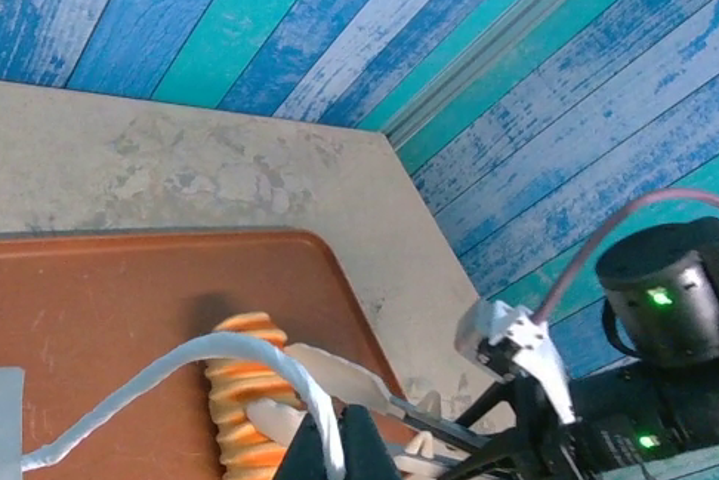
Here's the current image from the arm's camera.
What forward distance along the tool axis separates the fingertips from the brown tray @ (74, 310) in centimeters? 27 centimetres.
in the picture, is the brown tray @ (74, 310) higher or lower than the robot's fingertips Higher.
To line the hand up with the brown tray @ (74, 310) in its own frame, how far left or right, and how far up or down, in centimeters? 19 centimetres to the left, 16 centimetres down.
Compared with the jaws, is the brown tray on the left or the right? Left.
